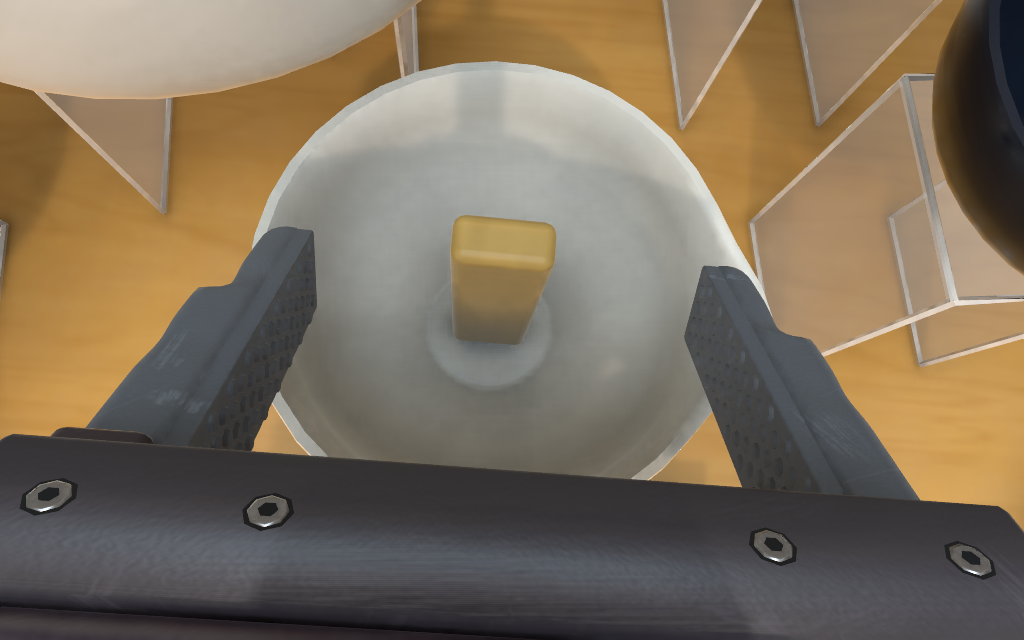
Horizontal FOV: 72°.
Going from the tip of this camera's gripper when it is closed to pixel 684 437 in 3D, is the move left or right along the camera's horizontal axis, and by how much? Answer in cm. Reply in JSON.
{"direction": "right", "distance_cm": 4.5}

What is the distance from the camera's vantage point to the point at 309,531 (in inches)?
2.67

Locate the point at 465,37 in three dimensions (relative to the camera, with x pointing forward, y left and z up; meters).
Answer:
(0.389, 0.025, 0.155)

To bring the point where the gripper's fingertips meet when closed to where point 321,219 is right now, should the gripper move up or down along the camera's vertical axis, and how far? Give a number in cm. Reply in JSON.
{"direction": "up", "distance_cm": 2.2}

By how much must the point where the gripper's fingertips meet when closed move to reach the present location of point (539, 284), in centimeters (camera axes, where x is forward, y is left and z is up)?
(0.7, -0.8, 0.1)

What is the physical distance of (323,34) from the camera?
0.566 ft

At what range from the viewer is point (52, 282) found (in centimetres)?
34.1

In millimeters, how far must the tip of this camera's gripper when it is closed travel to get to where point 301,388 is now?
66

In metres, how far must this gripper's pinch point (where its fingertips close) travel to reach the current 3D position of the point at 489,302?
0.03

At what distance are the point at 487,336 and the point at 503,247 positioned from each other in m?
0.07

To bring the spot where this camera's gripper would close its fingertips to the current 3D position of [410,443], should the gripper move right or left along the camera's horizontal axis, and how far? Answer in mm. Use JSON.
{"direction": "left", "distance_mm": 29}

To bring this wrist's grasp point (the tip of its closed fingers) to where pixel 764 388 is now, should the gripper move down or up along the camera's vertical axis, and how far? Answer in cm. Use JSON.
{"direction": "down", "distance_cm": 2.0}

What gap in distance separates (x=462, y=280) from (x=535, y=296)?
2.1 centimetres

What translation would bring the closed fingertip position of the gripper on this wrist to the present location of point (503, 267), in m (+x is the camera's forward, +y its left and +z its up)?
(-0.003, 0.001, 0.004)

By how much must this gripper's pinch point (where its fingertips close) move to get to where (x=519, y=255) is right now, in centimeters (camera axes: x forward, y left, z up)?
(-0.4, -0.3, 0.7)

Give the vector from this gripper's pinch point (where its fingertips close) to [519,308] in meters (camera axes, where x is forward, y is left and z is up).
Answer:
(0.029, -0.003, -0.005)

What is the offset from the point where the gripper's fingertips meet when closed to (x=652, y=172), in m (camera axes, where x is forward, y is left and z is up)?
(0.047, -0.043, 0.036)

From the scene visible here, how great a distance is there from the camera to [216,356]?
11.2 centimetres

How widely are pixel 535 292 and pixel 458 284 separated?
0.02 m

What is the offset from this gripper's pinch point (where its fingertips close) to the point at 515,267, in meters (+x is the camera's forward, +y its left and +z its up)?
(-0.003, -0.002, 0.004)
